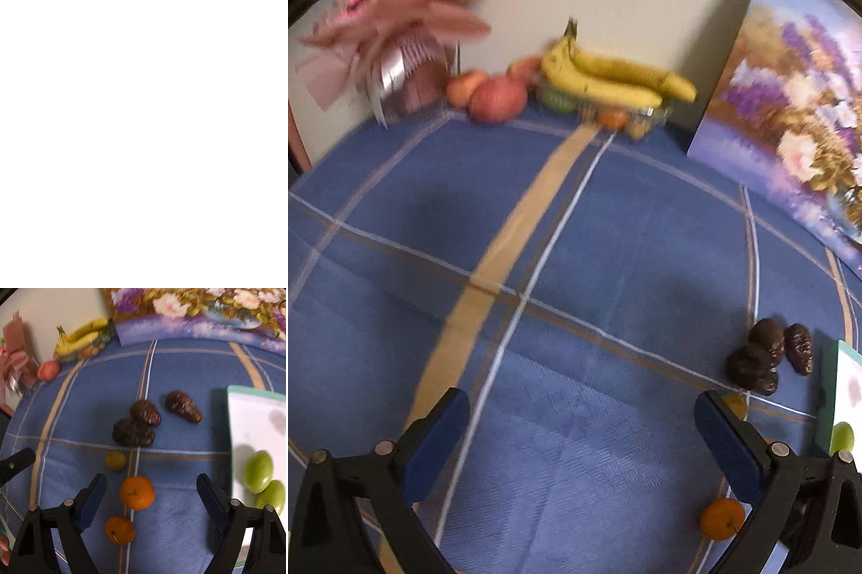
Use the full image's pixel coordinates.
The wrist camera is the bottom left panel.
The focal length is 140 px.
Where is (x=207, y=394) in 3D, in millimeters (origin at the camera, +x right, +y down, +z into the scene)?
(99, -58, 188)

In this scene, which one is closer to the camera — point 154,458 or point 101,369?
point 154,458

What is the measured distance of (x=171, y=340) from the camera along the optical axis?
284 mm

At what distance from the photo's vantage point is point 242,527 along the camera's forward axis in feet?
0.135

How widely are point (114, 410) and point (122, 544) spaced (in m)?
0.197

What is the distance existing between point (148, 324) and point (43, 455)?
0.398 meters

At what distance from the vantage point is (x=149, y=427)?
0.577 feet

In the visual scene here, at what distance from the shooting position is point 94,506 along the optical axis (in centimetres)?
8.0

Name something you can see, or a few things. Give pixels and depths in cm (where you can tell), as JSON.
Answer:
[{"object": "white tray", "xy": [261, 402], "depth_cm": 15.1}, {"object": "blue checked tablecloth", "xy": [184, 375], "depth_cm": 21.5}, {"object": "pink wrapped bouquet", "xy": [10, 360]}, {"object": "flower painting", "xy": [206, 314]}, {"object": "red apple", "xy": [48, 370], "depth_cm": 33.5}, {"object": "small yellow-green fruit", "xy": [116, 460], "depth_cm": 16.4}]

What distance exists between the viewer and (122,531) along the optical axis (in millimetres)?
116

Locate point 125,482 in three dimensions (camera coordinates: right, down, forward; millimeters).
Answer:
(-20, 57, 141)

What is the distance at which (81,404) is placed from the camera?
255 millimetres

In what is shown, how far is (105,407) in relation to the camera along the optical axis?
0.755 ft

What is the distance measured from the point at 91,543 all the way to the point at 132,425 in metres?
0.183

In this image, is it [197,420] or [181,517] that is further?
[197,420]

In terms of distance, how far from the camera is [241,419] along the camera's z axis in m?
0.156

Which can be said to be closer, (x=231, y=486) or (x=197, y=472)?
(x=231, y=486)

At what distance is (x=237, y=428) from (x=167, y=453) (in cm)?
10.6
